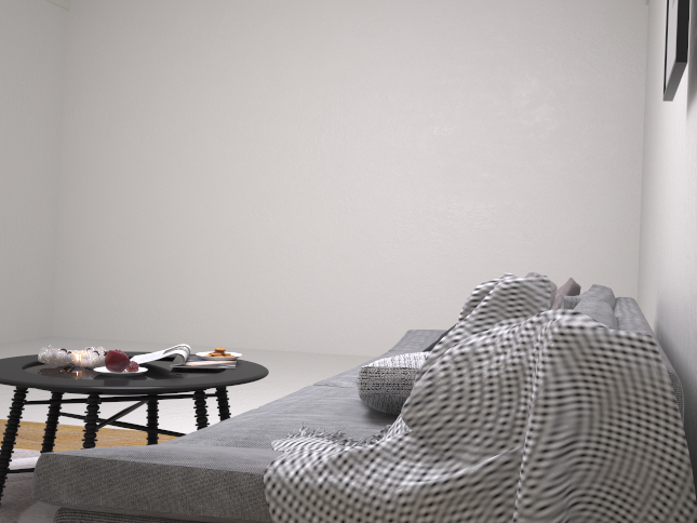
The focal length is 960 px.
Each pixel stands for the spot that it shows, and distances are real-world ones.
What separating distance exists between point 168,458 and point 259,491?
181 mm

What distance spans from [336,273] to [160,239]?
162cm

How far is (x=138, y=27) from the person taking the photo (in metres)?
8.56

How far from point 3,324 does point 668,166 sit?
6106 mm

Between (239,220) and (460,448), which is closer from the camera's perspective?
(460,448)

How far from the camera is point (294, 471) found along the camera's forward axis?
159 cm

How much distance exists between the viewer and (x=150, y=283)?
8.53 m

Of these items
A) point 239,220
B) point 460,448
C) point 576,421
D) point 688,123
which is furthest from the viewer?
point 239,220

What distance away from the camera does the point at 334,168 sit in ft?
26.5

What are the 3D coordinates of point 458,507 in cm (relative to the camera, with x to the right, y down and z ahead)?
(17, 38, 148)

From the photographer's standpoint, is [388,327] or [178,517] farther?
[388,327]

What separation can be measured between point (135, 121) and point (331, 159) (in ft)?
6.00

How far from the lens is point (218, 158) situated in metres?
8.36

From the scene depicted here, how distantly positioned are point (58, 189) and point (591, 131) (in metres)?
4.70

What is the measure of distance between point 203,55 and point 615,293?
13.3 ft

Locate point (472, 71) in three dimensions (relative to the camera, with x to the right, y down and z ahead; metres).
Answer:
(1.02, -1.55, 7.76)

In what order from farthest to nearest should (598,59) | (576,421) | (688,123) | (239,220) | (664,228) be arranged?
(239,220), (598,59), (664,228), (688,123), (576,421)

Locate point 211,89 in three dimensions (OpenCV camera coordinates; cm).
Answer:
(-118, -149, 838)

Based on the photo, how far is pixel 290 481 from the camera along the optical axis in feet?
5.15

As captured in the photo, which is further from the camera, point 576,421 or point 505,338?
point 505,338

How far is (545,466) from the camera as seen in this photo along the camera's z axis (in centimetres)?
140

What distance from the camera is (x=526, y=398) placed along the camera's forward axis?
4.96 feet

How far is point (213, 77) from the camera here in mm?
8379
